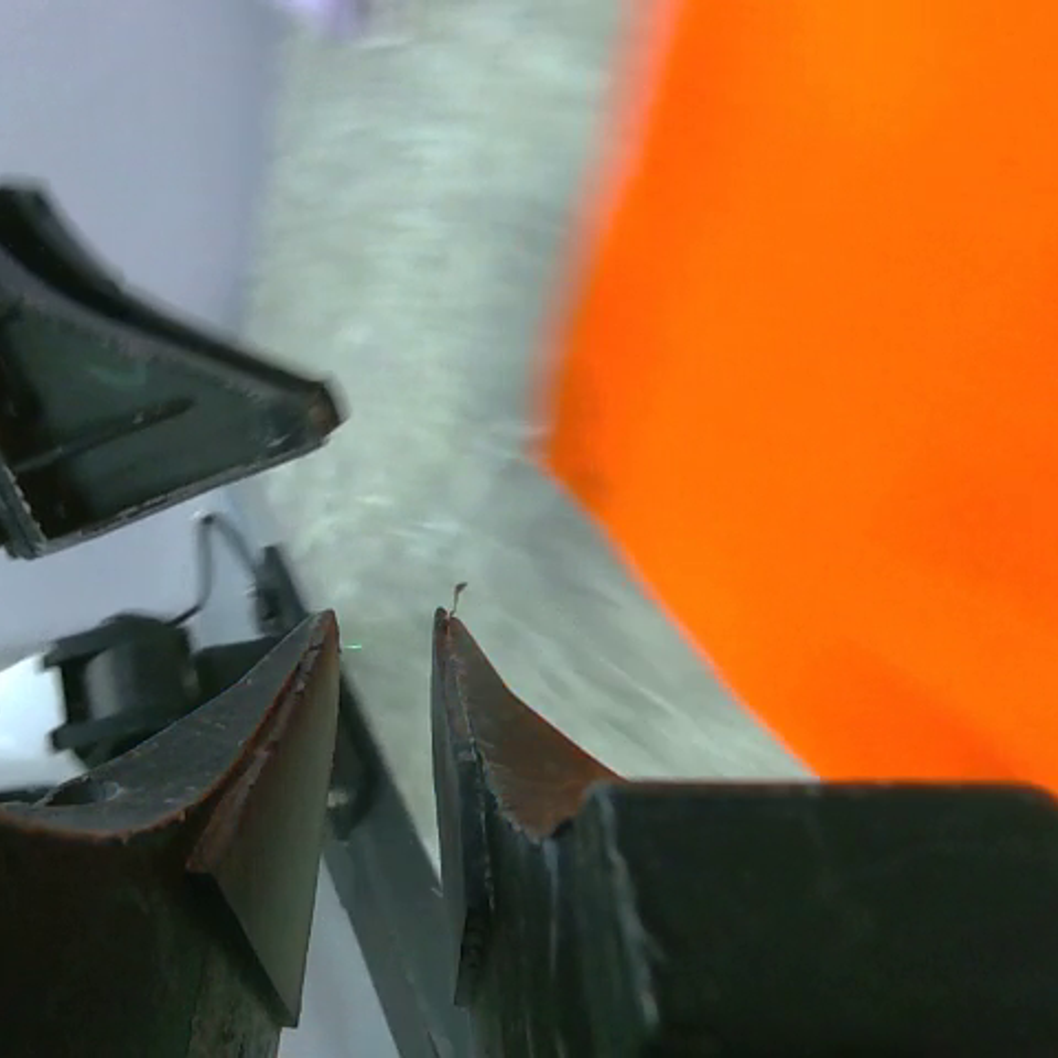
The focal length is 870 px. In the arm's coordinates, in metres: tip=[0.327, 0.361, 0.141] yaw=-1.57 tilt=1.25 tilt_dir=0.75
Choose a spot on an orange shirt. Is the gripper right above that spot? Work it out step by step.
Orange shirt: at (882, 375)
Going straight down, the gripper lands at: (838, 581)
Offset right in the image ≈ 0.009 m
Offset up in the image ≈ 0.046 m
Image right, in the arm's axes = (cos(yaw), sin(yaw)) = (cos(-1.57), sin(-1.57)) = (0.001, -1.000)
Image up, in the arm's axes = (-sin(yaw), cos(yaw)) = (1.000, 0.001)
Move = offset right × image right + offset up × image up = 0.009 × (0.001, -1.000) + 0.046 × (1.000, 0.001) = (0.046, -0.009) m
Target = tip + move = (0.327, 0.361) + (0.046, -0.009) = (0.373, 0.352) m
Length of the move = √(0.046² + (-0.009)²) = 0.047 m
Lined up (within 0.02 m)? 0.047 ≥ 0.02, so no
